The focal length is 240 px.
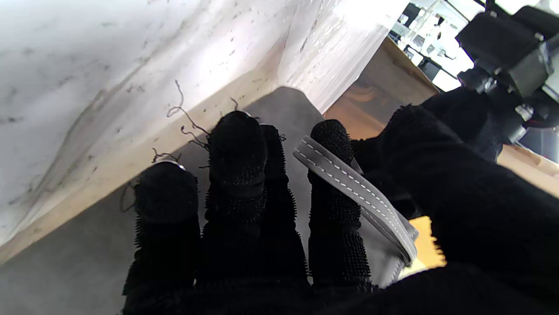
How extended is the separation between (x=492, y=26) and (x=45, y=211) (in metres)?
0.265

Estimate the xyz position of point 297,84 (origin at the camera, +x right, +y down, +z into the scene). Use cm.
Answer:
(2.8, -10.4, 34.0)

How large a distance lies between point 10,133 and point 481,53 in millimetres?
228

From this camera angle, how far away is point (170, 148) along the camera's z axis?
0.604 ft

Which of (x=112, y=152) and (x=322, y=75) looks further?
(x=322, y=75)

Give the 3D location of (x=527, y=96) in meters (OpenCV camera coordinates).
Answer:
(0.147, -0.036, 0.137)

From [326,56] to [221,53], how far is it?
0.801ft

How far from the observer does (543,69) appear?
0.412ft

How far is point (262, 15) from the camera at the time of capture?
0.162 m

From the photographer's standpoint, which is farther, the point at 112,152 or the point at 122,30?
the point at 112,152

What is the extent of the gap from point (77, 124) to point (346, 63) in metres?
0.517

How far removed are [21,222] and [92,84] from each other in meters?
0.081

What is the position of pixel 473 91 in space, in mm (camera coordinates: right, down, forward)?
(134, -45, 162)

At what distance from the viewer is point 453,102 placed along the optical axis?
0.572ft

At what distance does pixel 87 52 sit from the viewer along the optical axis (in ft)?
0.291

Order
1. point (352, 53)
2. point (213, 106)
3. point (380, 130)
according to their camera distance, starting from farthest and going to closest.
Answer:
point (380, 130) → point (352, 53) → point (213, 106)

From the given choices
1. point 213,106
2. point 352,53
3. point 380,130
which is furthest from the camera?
point 380,130

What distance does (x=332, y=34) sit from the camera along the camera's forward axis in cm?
31.1

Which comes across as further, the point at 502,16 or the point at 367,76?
the point at 367,76

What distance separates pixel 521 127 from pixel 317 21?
0.628ft

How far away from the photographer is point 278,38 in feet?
0.667

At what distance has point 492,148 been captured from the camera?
0.164 m

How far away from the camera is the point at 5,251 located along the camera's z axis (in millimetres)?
119
